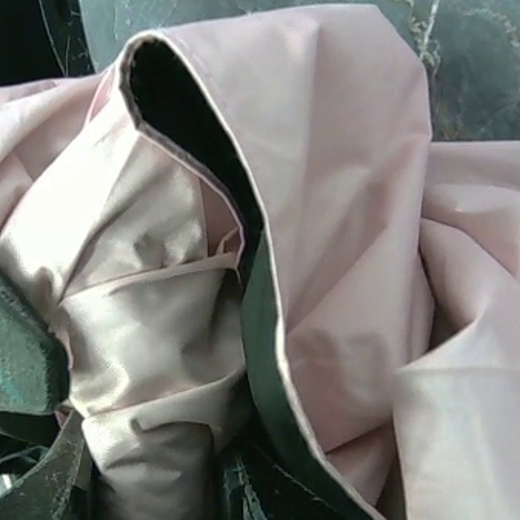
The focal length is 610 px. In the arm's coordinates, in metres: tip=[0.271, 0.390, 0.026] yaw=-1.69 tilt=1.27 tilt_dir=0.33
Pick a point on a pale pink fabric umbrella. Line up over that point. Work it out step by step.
Pale pink fabric umbrella: at (473, 288)
Where the gripper would land: (240, 423)
Gap right in the image ≈ 0.073 m
Gap up in the image ≈ 0.021 m
Image right, in the arm's axes = (cos(yaw), sin(yaw)) = (cos(-1.69), sin(-1.69)) = (-0.119, -0.993)
Image up, in the arm's axes = (-sin(yaw), cos(yaw)) = (0.993, -0.119)
Move = gap right × image right + gap up × image up = 0.073 × (-0.119, -0.993) + 0.021 × (0.993, -0.119) = (0.012, -0.075) m
New position = tip + move = (0.271, 0.390) + (0.012, -0.075) = (0.283, 0.315) m
Length of the move = √(0.012² + (-0.075)²) = 0.076 m
Lined up already (within 0.02 m)? 0.076 ≥ 0.02, so no
